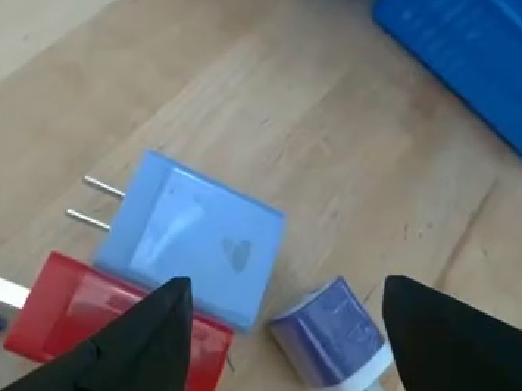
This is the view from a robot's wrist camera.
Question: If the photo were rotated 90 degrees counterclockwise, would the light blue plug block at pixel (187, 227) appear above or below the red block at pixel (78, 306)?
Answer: above

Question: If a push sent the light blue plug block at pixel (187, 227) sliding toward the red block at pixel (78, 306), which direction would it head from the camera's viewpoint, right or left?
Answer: left

